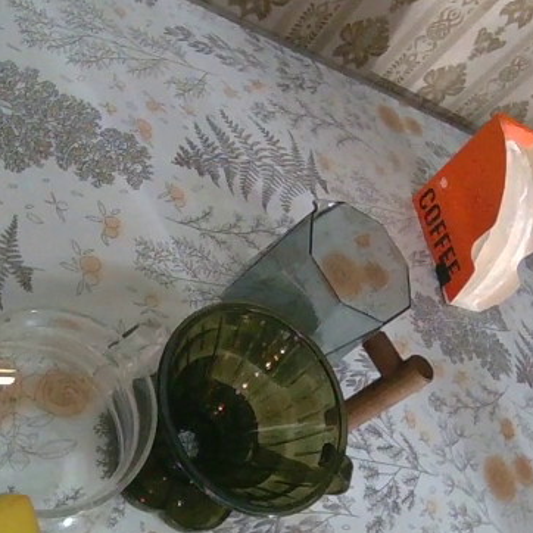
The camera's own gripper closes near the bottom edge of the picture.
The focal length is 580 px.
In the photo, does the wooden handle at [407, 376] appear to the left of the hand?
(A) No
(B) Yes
(A) No
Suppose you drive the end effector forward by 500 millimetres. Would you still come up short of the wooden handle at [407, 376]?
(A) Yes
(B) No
(B) No
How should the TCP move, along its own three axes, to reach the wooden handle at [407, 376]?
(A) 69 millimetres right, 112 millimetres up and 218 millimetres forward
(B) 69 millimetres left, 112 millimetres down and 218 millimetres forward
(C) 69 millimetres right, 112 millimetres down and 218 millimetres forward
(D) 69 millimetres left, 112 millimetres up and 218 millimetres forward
(C) 69 millimetres right, 112 millimetres down and 218 millimetres forward
